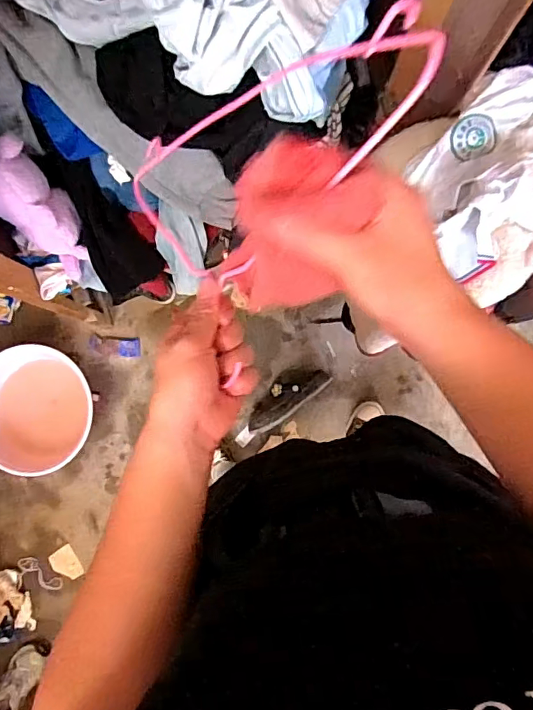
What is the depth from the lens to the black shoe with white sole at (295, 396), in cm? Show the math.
Edge pixels: (249, 431), (323, 369)
Physical span parallel to the image plane ≈ 27.9 cm
Span in the image = √((323 − 249)² + (431 − 369)²) = 97 px
Focal length ≈ 500 px
Distance = focal length × physical span / span in the image = 500 × 27.9 / 97 = 143.8 cm
